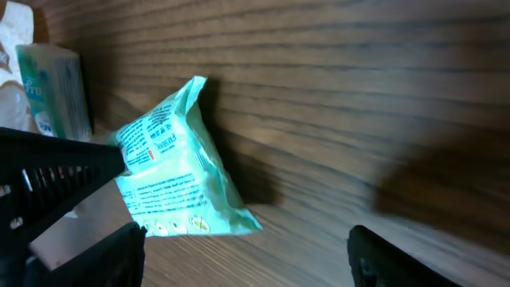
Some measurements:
How far the fingers are from the packet near x=179, y=179? I need it in m.
Answer:
Looks like 0.053 metres.
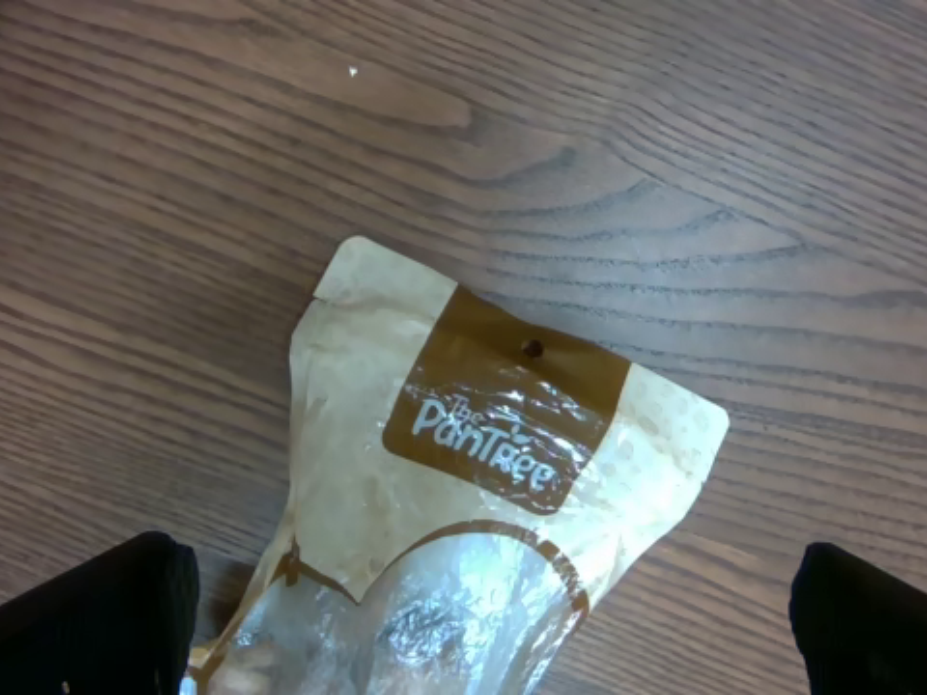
How far the fingers are from the PanTree pouch near x=487, y=444? I need it in m.
Answer:
Looks like 0.120 metres.
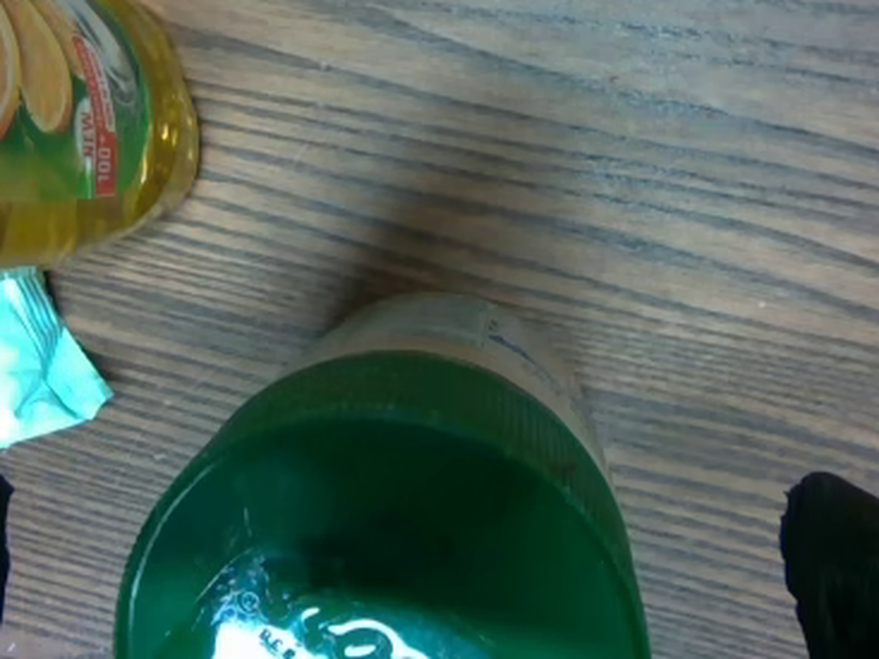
How far the fingers are from the green bottle near x=372, y=514? I need it in m.
Answer:
Looks like 0.008 metres.
